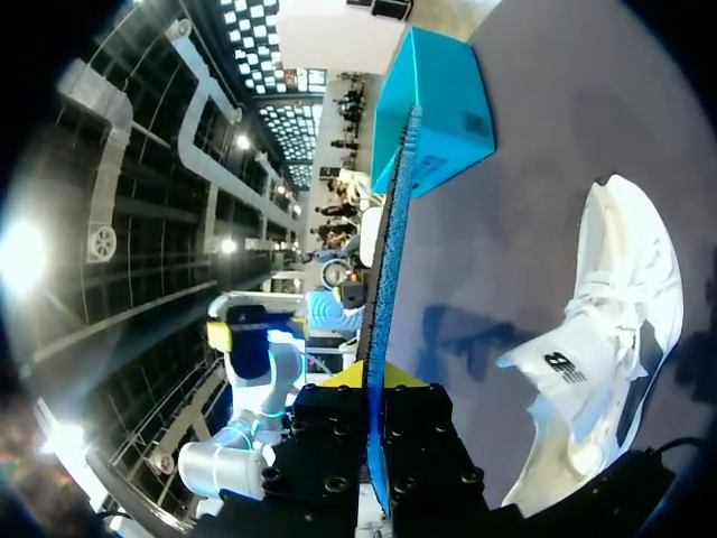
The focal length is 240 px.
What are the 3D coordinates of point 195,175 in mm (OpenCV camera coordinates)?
(-4627, -2597, 4396)

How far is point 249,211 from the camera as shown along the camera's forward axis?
718.6 cm

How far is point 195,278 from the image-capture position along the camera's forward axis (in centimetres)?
510.7

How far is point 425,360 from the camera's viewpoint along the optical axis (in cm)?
57.6

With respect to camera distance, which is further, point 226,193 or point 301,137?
point 301,137

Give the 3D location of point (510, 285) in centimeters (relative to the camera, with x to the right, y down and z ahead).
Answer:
(19.5, 1.4, 29.8)

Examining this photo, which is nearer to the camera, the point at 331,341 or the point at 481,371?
the point at 481,371

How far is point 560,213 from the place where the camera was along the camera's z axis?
7.99 inches

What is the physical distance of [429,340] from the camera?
22.18 inches

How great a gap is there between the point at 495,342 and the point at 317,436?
0.332 meters

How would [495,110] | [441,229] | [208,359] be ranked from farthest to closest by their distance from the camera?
[208,359] → [441,229] → [495,110]

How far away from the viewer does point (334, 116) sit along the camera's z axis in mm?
6008

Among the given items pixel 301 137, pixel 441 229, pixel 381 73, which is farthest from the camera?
pixel 301 137

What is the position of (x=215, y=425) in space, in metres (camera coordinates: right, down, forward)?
(-4.963, 4.690, 5.011)

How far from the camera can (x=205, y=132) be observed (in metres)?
4.256

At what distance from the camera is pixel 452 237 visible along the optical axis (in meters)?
0.470

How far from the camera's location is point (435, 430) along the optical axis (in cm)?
6.5

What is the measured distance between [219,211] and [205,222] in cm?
68.3

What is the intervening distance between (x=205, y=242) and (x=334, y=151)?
4.730 metres

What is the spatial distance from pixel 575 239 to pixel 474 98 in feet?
0.946

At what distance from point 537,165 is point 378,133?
1.646 feet

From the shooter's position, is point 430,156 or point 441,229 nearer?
point 430,156

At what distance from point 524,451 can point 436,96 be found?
0.531 metres
